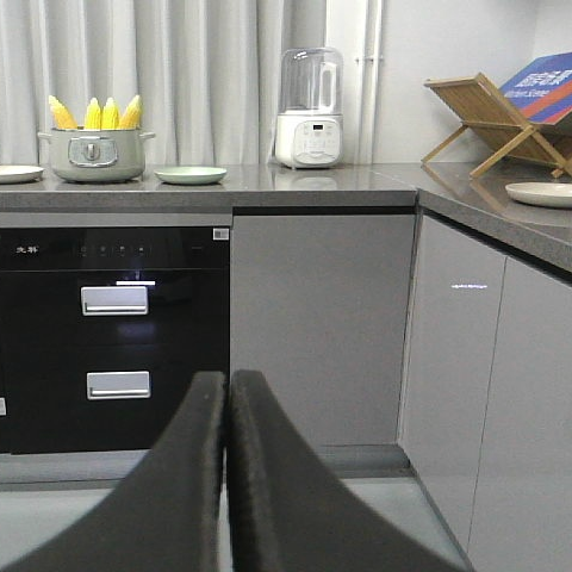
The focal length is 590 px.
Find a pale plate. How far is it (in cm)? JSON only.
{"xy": [175, 175], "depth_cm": 151.4}
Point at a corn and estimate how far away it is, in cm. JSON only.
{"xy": [130, 119], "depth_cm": 155.3}
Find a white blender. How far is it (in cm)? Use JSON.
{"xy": [308, 134], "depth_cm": 181.5}
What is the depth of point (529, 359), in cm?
98.7
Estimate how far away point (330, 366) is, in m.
1.58
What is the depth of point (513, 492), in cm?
104.5
